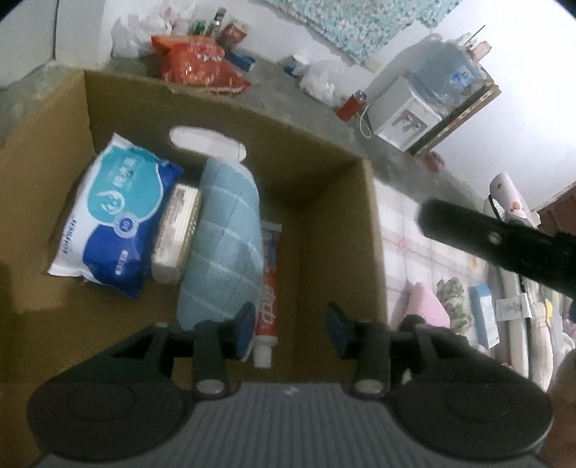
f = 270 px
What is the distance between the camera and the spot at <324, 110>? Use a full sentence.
By my estimate, the spot at <324, 110> is 1281 mm from the camera.
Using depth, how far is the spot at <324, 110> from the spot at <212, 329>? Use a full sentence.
The vector from the spot at <324, 110> to the spot at <212, 329> has a length of 1417 mm.
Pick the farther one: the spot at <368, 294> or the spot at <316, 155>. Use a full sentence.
When the spot at <368, 294> and the spot at <316, 155> are compared by camera distance, the farther is the spot at <316, 155>.
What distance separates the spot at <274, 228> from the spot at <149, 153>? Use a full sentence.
Measured in 3D, the distance from the spot at <274, 228> to the spot at <149, 153> is 152 mm.
